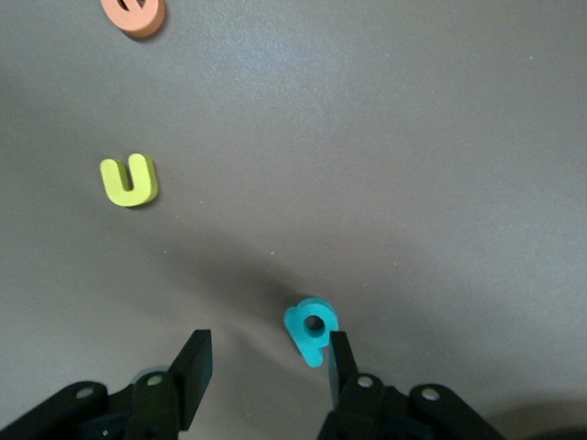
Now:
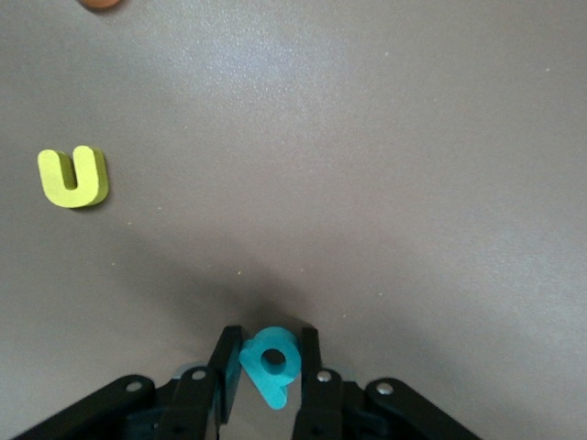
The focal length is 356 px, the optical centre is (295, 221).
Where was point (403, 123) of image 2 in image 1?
[405, 114]
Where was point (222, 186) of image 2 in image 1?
[253, 180]
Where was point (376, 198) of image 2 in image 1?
[386, 181]
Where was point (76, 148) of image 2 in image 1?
[131, 156]
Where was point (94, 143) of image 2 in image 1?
[144, 151]
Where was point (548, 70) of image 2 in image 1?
[532, 57]
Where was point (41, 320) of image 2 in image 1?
[109, 303]
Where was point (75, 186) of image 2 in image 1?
[131, 188]
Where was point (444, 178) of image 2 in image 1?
[445, 159]
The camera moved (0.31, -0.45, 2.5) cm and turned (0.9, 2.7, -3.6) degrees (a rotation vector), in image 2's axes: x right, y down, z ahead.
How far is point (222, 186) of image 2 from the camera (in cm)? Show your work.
Match in image 1: (253, 180)
Lens distortion: small
With the camera's turn undone = (253, 180) rotated by (-0.9, -2.7, 3.6) degrees = (238, 182)
Disparity in x = 238 - 222 = 16 px
Pixels from centre = 238 - 295 = -57 px
Depth = (focal length · move right - pixels from centre · move ahead) / disparity = (356 · 0.31 - (-57) · 2.5) / 16 = (110.36 - (-142.5)) / 16 = 252.86 / 16 = 15.8 cm
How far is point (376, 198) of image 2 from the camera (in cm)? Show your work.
Match in image 1: (386, 181)
Lens distortion: small
With the camera's turn undone = (386, 181) rotated by (-0.9, -2.7, 3.6) degrees = (370, 192)
Disparity in x = 370 - 376 = -6 px, too small to triangulate
Depth by eye ≈ 15.0 cm
